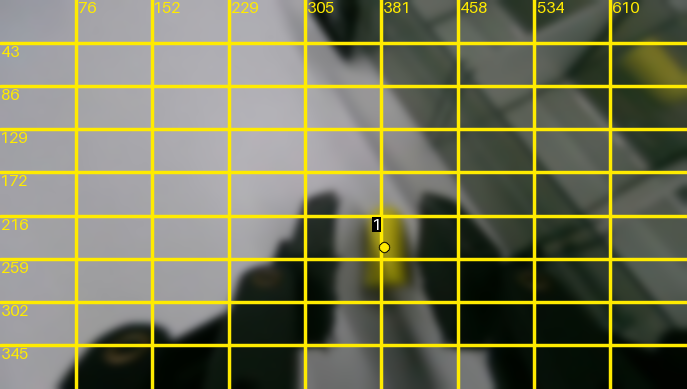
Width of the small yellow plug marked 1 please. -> Roughly 13 mm.
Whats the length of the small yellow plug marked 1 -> About 25 mm.
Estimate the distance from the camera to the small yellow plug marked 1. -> Roughly 105 mm from the viewpoint.
